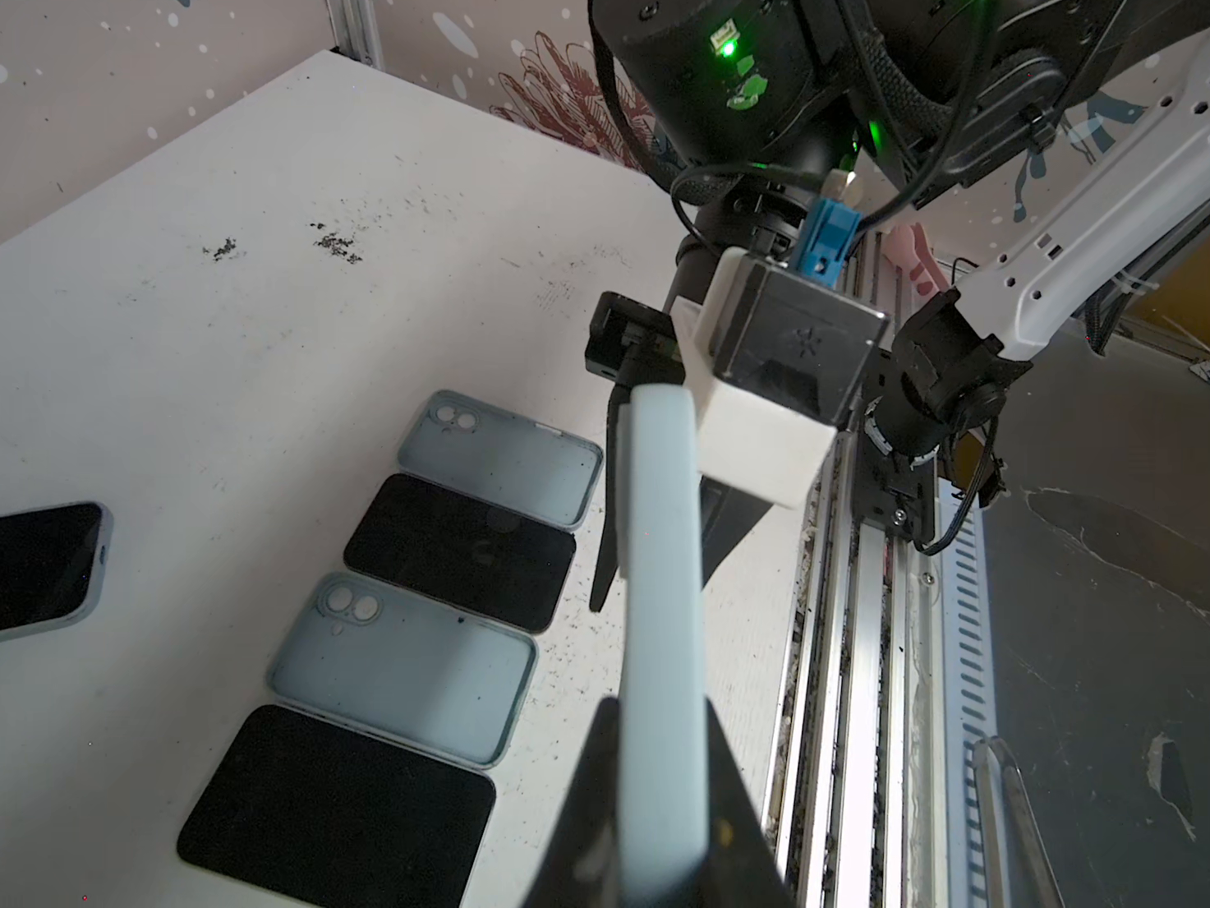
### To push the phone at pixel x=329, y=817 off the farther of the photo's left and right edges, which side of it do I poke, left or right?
left

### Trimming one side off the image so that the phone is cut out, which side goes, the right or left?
left

